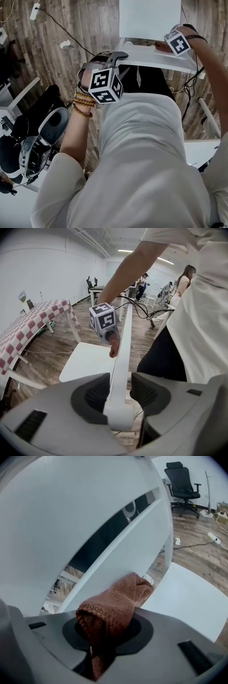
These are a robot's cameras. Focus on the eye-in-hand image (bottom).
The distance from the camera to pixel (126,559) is 4 in.
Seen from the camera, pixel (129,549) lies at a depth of 3 in.
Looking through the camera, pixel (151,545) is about 4 in away.
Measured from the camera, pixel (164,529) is 5 in away.
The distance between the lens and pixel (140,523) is 3 in.
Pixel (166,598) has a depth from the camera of 9 in.
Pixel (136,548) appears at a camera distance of 4 in.
